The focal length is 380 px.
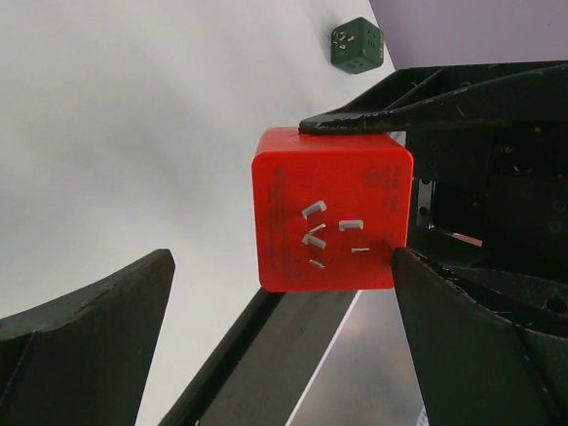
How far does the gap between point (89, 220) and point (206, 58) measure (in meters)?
0.206

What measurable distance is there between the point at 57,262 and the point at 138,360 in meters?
0.227

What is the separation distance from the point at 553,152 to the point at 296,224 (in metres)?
0.116

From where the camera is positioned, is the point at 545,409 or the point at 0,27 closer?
the point at 545,409

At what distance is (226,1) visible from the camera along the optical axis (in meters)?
0.422

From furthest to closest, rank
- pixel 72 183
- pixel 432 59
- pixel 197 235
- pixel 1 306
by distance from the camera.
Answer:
pixel 432 59, pixel 197 235, pixel 72 183, pixel 1 306

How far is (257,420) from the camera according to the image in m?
0.447

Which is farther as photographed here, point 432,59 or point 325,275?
point 432,59

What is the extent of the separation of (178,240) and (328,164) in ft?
0.885

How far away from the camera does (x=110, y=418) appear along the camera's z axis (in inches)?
3.88

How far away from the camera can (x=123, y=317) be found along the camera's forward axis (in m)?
0.105

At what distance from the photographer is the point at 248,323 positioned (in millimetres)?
444

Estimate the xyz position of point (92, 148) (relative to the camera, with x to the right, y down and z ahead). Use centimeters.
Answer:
(-16.1, -5.5, 31.9)

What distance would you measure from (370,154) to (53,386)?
4.48 inches

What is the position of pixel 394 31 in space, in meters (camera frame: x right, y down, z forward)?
(0.203, -0.335, 0.695)

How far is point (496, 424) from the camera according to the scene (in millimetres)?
80

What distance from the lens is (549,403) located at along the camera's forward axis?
0.210ft

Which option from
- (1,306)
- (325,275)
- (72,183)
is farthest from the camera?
(72,183)

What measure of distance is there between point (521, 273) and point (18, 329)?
0.613ft

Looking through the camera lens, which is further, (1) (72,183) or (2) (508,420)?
(1) (72,183)

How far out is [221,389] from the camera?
1.354 feet

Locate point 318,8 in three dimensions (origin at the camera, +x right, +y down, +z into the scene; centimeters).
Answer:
(4.8, -29.3, 53.8)

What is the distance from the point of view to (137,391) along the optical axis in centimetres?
11.7
